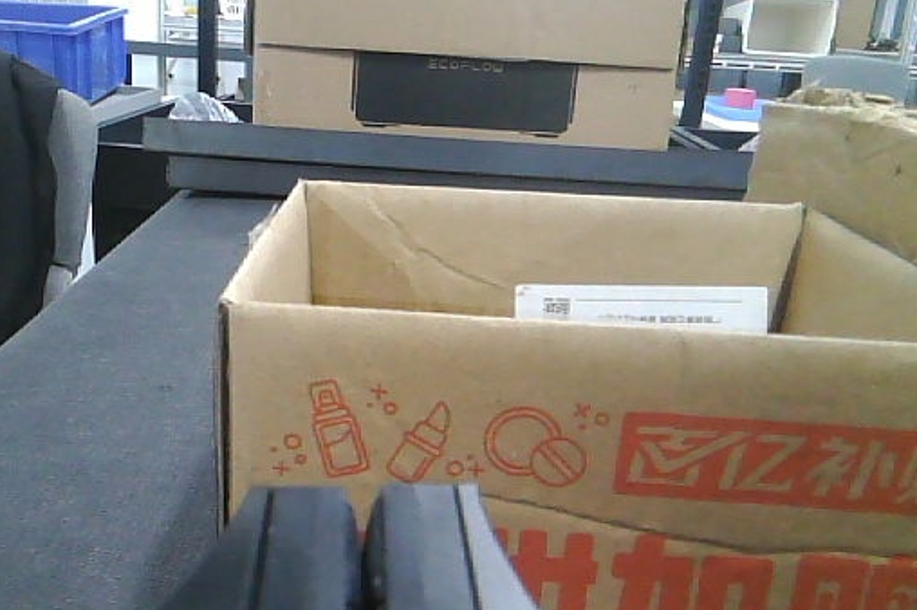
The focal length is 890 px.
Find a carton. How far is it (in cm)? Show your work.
Location: (497, 36)
Opposite edges: (248, 22), (681, 46)
Size in the image = √((681 - 248)² + (46 - 22)²) = 434 px
Actual size ≈ 48.7 cm
Depth = focal length × actual size / size in the image = 890 × 48.7 / 434 = 99.9 cm
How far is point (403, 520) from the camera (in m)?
0.092
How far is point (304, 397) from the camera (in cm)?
23.4
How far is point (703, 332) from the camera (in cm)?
21.8
